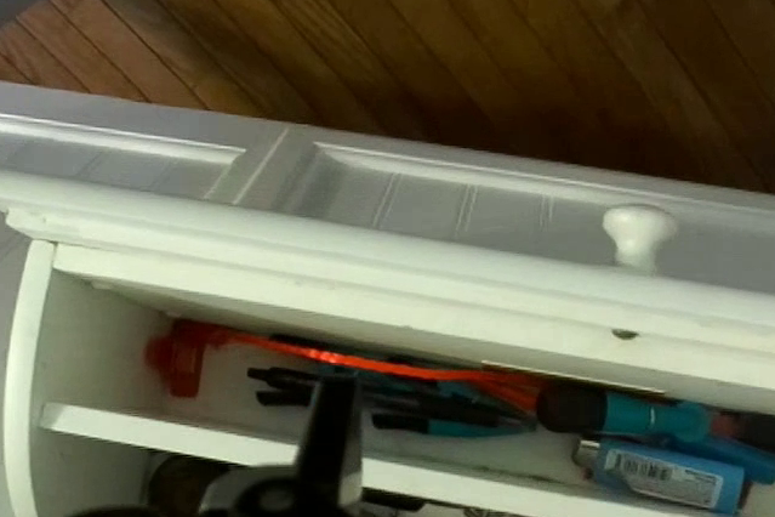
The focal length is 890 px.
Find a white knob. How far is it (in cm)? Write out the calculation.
Position in the image: (639, 233)
Endpoints: (627, 269), (645, 206)
Span in pixels = √((645 - 627)² + (269 - 206)²) = 66 px
Actual span ≈ 2.5 cm
Depth = focal length × actual span / span in pixels = 890 × 2.5 / 66 = 33.7 cm
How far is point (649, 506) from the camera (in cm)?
35.7
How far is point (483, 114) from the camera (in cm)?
122.7
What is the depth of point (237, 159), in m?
0.62
